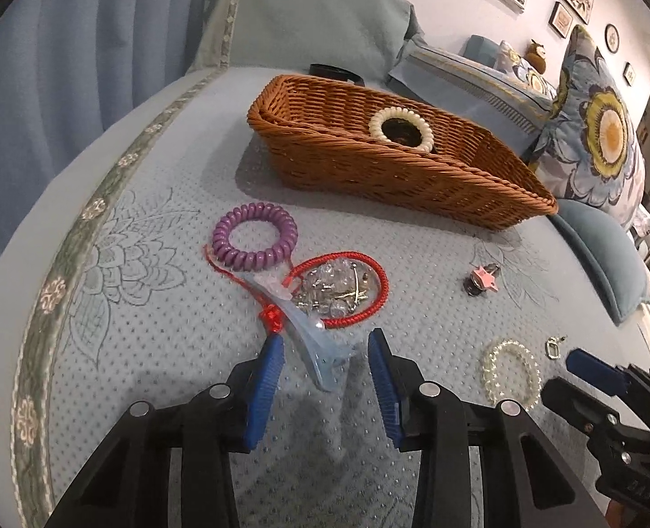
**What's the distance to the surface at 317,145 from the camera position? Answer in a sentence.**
Its depth is about 156 mm.

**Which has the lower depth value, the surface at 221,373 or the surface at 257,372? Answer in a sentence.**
The surface at 257,372 is in front.

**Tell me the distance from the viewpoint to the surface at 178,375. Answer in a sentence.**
The camera is 105 mm from the surface at 178,375.

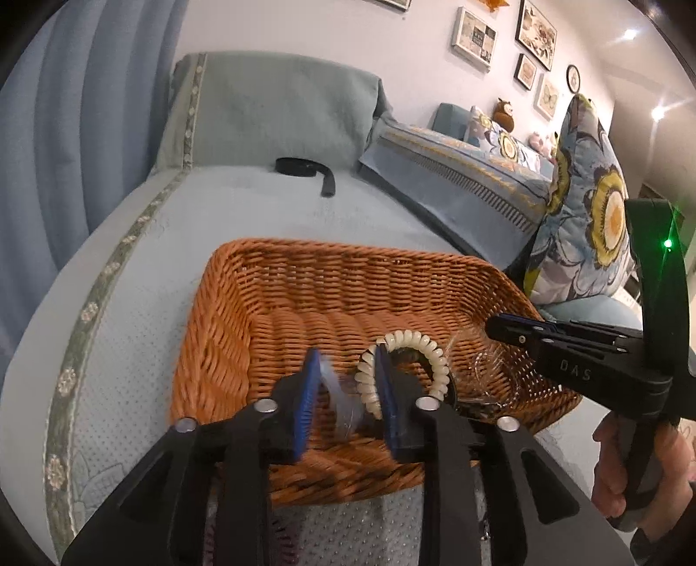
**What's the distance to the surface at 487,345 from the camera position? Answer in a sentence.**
Its depth is about 242 mm.

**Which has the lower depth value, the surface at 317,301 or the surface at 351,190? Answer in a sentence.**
The surface at 317,301 is in front.

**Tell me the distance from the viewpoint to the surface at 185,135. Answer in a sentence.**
The camera is 659 mm from the surface at 185,135.

